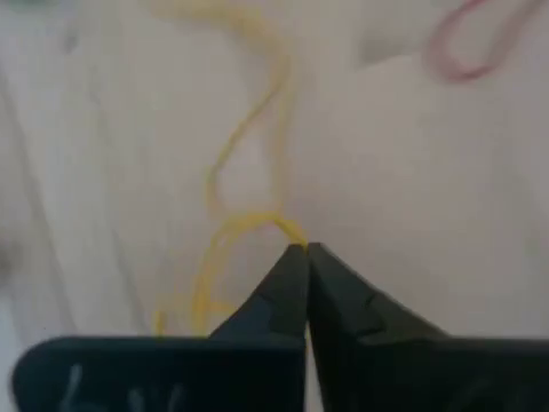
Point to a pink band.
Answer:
[477, 41]

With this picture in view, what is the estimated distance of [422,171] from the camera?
0.146 meters

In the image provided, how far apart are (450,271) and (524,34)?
0.099 metres

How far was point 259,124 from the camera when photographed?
5.73 inches

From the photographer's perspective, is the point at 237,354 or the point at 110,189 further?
the point at 110,189

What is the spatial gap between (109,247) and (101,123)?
0.049 meters

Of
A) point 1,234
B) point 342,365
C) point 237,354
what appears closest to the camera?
point 237,354

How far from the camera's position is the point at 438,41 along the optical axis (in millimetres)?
149

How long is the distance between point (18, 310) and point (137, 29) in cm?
12.1

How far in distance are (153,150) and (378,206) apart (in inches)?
3.56

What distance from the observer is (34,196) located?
0.469 feet

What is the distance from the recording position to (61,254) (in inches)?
5.59

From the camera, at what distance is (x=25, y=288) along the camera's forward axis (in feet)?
0.463

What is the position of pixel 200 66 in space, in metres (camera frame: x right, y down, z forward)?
(-0.029, -0.055, 0.146)

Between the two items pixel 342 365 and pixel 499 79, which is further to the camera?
pixel 499 79

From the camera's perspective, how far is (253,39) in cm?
14.7

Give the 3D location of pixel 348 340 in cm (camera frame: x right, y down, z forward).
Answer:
(1.3, 2.3, 6.4)

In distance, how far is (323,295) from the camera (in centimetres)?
7.7

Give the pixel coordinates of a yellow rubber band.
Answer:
(241, 136)
